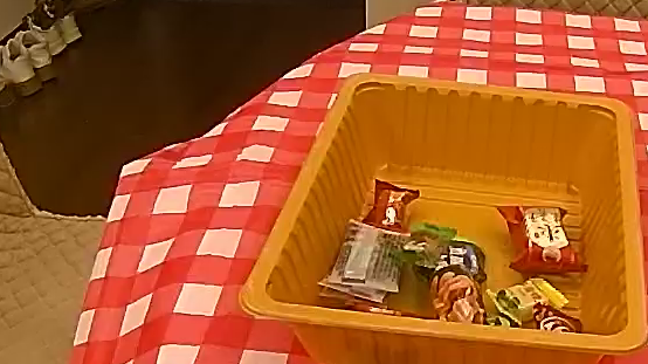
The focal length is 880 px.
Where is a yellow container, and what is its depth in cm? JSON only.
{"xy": [473, 150], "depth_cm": 67.1}
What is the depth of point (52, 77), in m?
2.426
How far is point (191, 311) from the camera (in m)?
0.545
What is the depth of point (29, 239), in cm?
113.3
